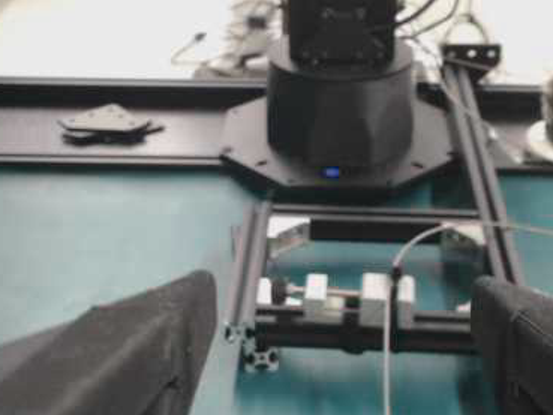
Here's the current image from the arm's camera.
Would you say the clip block at pixel (363, 304) or the surface at (74, 147) is farther from the camera?
Answer:
the surface at (74, 147)
Would you say the surface at (291, 77) or the surface at (481, 331) is farther from the camera?
Answer:
the surface at (291, 77)
Would you say the surface at (119, 201) or the surface at (156, 409) is farther from the camera?
Answer:
the surface at (119, 201)
Would you say the surface at (369, 47) or the surface at (173, 393) is farther from the camera?
Answer:
the surface at (369, 47)
Based on this photo, what's the distance between the clip block at pixel (363, 304) and the surface at (369, 47)?
Answer:
11 inches
In three-dimensional space, how far apart are the surface at (291, 77) and the surface at (173, 393)?
Answer:
26 inches
